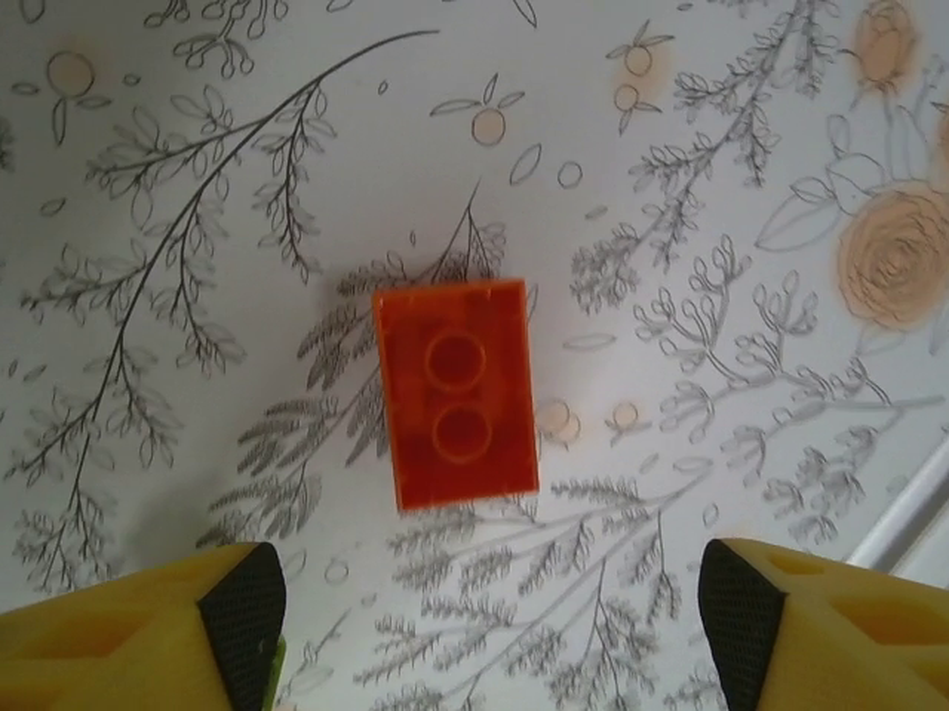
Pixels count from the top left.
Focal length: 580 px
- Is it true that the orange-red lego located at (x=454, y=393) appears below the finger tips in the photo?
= no
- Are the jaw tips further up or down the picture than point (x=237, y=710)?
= up
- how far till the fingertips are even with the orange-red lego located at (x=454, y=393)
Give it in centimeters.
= 3.8
